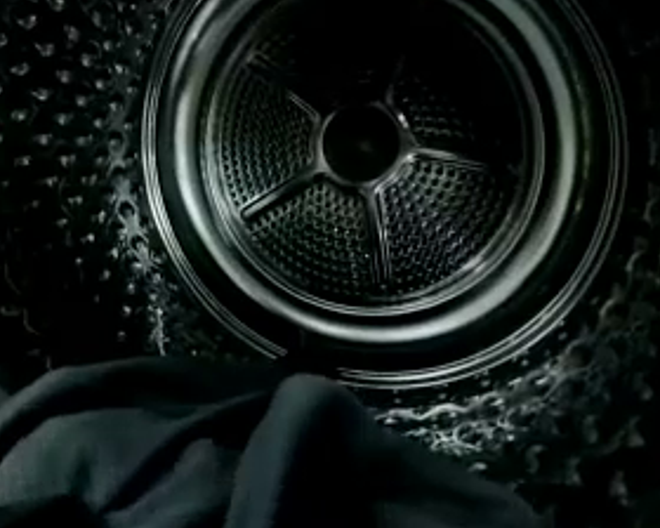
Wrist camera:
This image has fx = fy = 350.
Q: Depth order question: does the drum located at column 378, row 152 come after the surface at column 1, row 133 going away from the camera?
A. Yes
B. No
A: A
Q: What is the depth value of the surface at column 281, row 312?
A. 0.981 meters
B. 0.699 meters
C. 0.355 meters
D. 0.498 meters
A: D
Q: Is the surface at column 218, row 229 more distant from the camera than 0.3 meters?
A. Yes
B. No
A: A
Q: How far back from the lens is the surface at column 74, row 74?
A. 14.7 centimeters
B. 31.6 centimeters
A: B
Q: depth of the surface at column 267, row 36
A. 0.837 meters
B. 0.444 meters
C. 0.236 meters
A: B
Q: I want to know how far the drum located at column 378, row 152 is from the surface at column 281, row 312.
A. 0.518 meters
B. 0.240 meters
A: B
